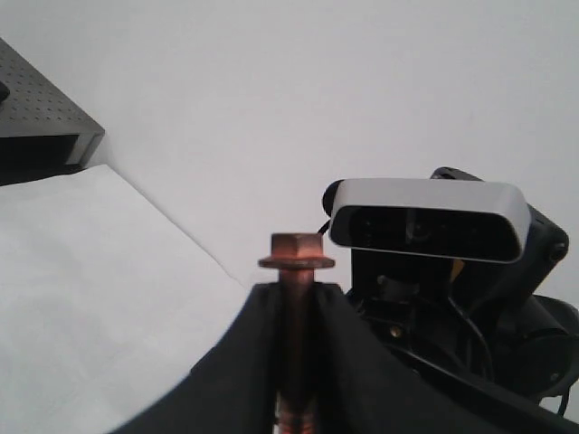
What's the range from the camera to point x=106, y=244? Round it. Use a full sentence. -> The z-distance from the camera to point x=106, y=244 is 26 inches.
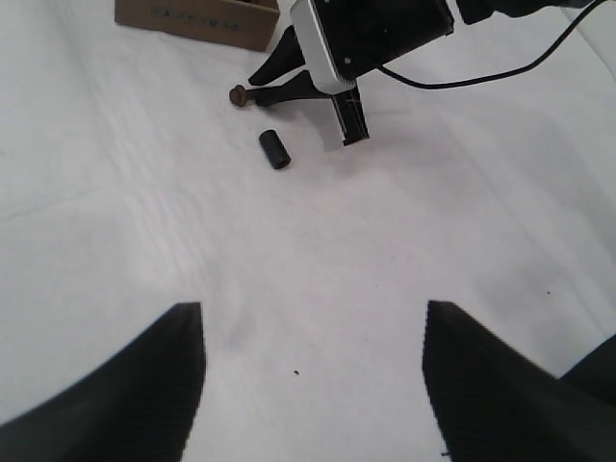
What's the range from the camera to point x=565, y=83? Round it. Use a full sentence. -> The z-distance from the camera to point x=565, y=83 is 28 inches.
